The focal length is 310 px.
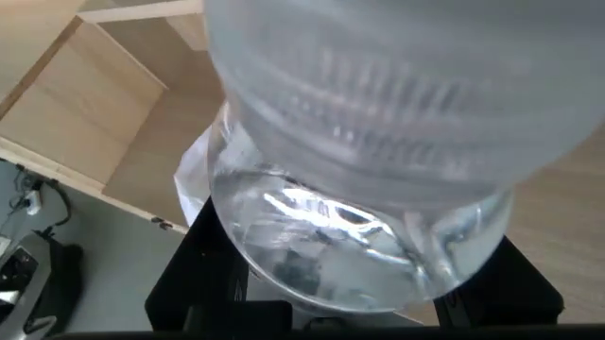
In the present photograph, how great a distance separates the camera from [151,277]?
1222 millimetres

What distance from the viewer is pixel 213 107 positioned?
67.9cm

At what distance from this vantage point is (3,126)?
58.0 centimetres

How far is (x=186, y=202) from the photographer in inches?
21.83
